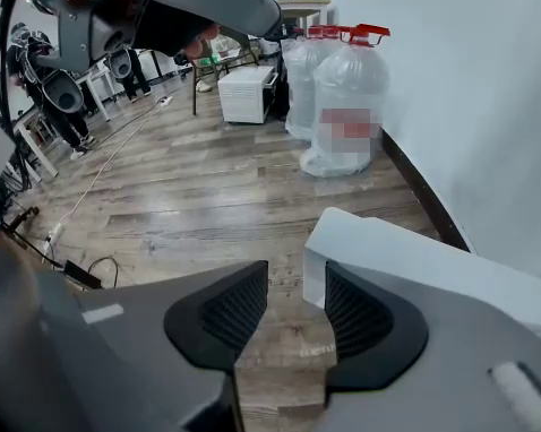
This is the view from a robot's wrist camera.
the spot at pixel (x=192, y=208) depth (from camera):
25 inches
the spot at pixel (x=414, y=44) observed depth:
10 inches
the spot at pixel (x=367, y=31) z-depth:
9 inches
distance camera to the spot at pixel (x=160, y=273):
20 inches
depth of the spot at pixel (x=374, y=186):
22 inches
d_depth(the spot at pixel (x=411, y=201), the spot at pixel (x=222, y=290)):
17 inches
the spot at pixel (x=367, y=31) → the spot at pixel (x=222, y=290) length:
23 inches
